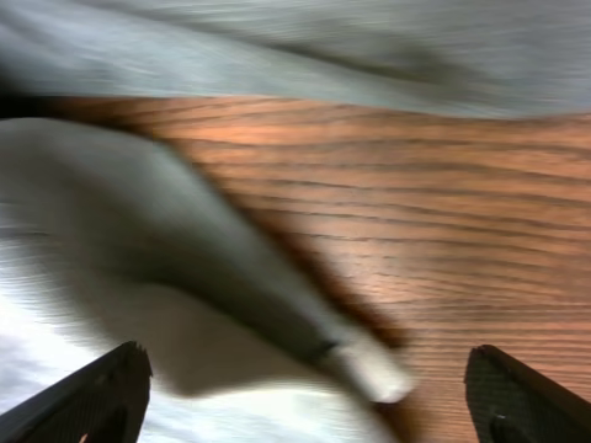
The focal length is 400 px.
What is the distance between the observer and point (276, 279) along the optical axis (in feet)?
0.553

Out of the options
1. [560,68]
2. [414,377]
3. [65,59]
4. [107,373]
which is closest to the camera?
[107,373]

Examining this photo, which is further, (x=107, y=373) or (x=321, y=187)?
(x=321, y=187)

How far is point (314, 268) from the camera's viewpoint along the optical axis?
0.166 metres

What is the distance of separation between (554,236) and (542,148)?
0.113 ft

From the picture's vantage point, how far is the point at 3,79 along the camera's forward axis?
0.503 ft

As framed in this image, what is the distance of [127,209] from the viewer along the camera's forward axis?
0.158 m

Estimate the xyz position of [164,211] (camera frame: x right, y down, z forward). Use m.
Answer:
(-0.052, -0.004, 0.160)

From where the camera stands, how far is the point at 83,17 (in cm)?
13.6

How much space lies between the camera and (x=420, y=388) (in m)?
0.187

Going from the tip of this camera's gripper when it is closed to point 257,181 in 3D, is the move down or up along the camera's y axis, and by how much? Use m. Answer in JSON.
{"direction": "up", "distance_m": 0.050}

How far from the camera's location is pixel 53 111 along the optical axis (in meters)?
0.156

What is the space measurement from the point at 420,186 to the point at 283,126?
53mm

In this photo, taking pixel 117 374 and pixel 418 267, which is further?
pixel 418 267

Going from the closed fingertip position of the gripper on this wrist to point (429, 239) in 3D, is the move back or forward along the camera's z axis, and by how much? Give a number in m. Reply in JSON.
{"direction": "forward", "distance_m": 0.054}

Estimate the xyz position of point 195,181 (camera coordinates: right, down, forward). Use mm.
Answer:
(-39, -16, 157)

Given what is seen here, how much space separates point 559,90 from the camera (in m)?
0.117

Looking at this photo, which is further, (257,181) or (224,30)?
(257,181)

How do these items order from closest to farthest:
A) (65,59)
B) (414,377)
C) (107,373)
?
(107,373)
(65,59)
(414,377)

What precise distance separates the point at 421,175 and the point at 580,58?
5.6 cm

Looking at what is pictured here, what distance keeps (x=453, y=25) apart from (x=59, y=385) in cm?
13.1

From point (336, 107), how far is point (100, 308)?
0.371ft

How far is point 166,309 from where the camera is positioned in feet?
0.536

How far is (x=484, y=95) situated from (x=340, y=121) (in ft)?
0.150

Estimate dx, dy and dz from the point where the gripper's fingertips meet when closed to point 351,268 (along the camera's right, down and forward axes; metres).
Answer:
(0.020, -0.015, 0.068)

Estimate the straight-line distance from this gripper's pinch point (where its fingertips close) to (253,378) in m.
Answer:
0.080

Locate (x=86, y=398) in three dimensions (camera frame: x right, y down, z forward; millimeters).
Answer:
(-37, 31, 71)
